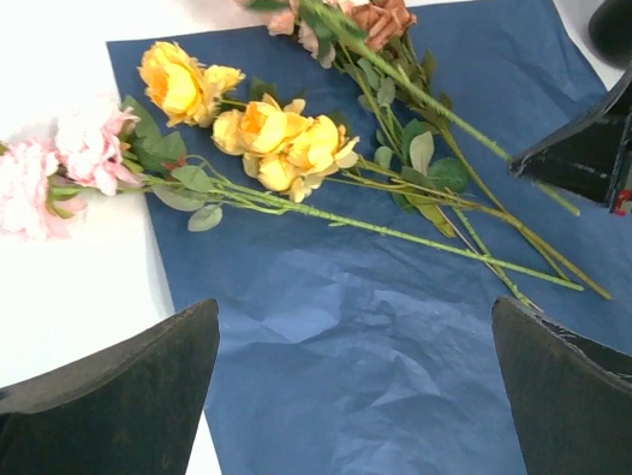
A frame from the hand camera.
What is the projected distance from the fingertips to the blue paper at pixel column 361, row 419 along the approach direction? Give it in metres.
Answer: About 0.051 meters
What is the projected distance from the fingertips to the yellow rose at pixel column 184, row 89 along the approach direction? Give it in metres.
Answer: About 0.238 meters
Relative to the gripper, is the yellow rose at pixel column 184, row 89 on the left?
Answer: Yes
